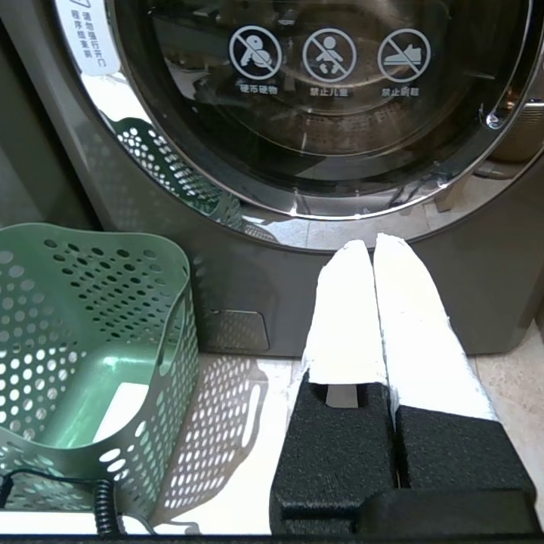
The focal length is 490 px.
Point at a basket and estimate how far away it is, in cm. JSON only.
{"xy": [73, 302], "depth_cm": 79.3}
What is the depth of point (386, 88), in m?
0.51
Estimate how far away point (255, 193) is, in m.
0.59
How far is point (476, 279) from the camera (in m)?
0.72
